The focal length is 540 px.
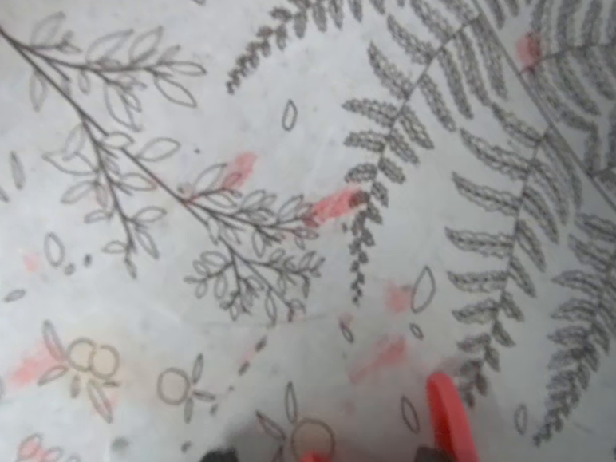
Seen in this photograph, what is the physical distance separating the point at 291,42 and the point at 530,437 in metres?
0.085

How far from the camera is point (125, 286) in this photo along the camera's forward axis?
9.7 centimetres

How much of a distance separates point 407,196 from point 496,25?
3.5 cm

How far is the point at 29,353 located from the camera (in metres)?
0.097

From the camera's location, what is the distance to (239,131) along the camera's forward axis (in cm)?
9.6

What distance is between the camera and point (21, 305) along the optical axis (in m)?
0.096

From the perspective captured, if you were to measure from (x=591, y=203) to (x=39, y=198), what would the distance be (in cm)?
10.3

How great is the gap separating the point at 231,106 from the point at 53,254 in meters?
0.039

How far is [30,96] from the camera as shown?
9.2 centimetres

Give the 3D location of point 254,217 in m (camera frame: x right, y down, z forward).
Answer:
(-0.009, -0.003, 0.098)

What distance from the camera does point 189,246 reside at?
9.8 cm

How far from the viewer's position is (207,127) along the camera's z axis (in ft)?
0.313

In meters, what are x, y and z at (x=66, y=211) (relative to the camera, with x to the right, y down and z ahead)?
(-0.042, -0.003, 0.095)

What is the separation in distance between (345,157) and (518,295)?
4.3 cm

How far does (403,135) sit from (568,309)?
0.047 m

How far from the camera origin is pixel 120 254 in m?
0.097

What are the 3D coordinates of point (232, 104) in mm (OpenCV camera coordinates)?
(-13, -21, 95)

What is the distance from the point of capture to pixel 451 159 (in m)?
0.101
